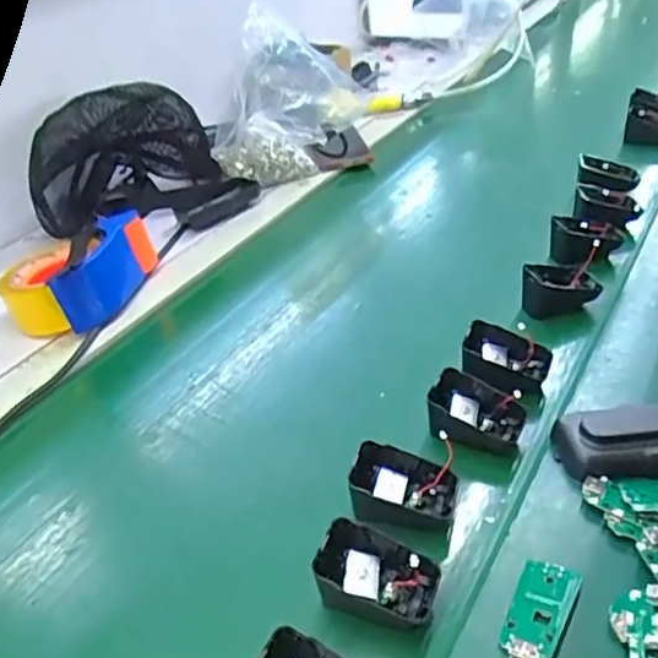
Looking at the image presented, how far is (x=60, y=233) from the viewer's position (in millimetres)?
839

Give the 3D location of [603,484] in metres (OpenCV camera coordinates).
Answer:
(0.176, 0.100, 0.435)

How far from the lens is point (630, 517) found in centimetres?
41.5

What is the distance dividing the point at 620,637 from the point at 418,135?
94.9 centimetres

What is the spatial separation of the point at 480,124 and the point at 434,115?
0.125 meters

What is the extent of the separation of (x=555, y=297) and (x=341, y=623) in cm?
34.0

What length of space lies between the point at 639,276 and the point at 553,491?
0.294m

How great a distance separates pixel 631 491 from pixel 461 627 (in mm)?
142

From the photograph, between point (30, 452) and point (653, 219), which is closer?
point (30, 452)

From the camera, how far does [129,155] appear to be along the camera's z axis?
37.11 inches

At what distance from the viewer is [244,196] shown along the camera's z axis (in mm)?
839

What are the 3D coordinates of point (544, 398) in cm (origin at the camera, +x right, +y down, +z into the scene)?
(17.4, 5.6, 54.9)

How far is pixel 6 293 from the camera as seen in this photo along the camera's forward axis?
65.2 centimetres

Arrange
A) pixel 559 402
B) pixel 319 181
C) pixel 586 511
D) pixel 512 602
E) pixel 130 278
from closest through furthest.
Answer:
1. pixel 512 602
2. pixel 586 511
3. pixel 559 402
4. pixel 130 278
5. pixel 319 181

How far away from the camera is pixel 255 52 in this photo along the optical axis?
0.853 metres

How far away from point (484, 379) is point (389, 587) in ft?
0.640

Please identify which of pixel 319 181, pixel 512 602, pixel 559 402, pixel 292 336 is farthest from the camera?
pixel 319 181

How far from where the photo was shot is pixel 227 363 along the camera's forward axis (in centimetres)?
60.5

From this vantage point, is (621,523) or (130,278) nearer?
(621,523)

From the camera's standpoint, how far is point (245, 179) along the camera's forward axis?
90.9 centimetres

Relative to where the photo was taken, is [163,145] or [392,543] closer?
[392,543]

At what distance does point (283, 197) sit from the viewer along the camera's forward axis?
92.4cm

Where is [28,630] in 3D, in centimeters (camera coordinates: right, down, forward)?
(-22.6, 22.7, 51.6)
